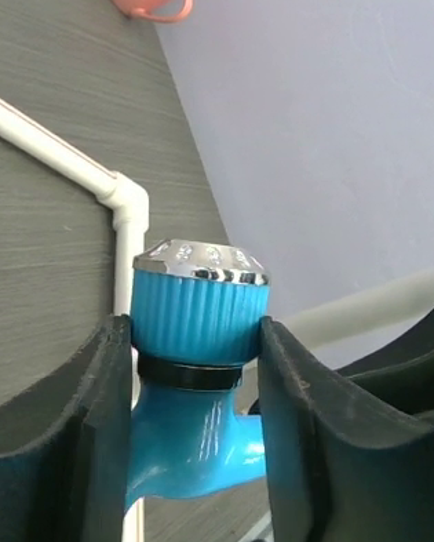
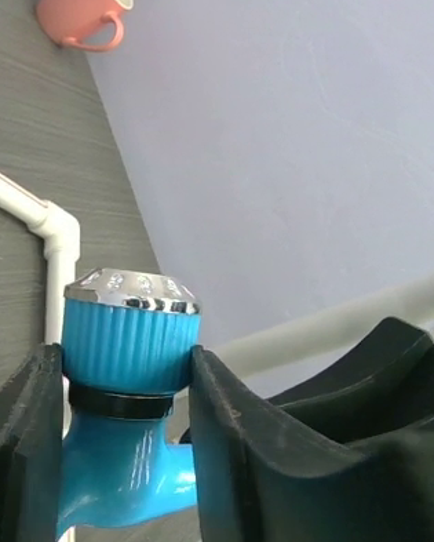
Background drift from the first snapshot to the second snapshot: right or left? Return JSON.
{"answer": "left"}

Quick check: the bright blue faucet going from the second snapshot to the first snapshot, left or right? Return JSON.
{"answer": "right"}

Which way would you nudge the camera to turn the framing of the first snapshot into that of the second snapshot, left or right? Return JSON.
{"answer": "right"}

